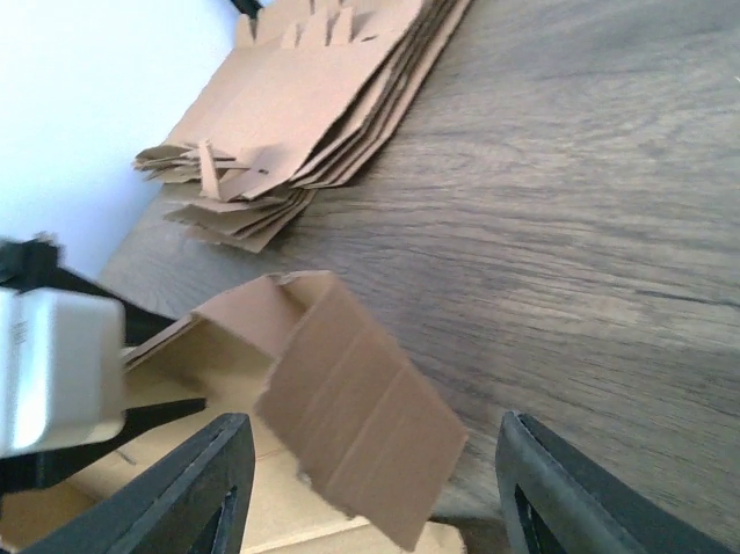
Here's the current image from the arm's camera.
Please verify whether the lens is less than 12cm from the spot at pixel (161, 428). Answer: no
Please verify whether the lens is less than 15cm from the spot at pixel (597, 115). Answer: no
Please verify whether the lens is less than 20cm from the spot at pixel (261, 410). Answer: yes
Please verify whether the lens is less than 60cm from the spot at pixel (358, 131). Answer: yes
